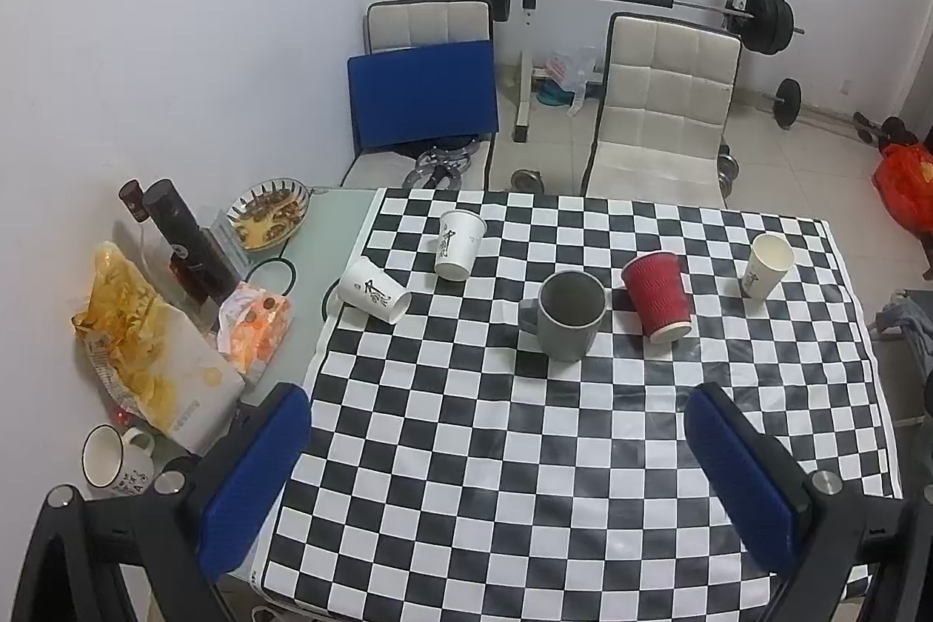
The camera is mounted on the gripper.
> Trimming the picture strip by strip from its top, does the white paper cup seen at (460, 229) survive longer than the grey mug?
no
> Would denying that the white paper cup seen at (460, 229) is to the right of the red ribbed paper cup seen at (654, 286) be a mistake?
no
> Which side edge of the image is the red ribbed paper cup seen at (654, 286) not nearer to than the white paper cup seen at (460, 229), left or right?
left
> Cutting away the image from the top down, is the white paper cup seen at (460, 229) gone before the grey mug?
yes
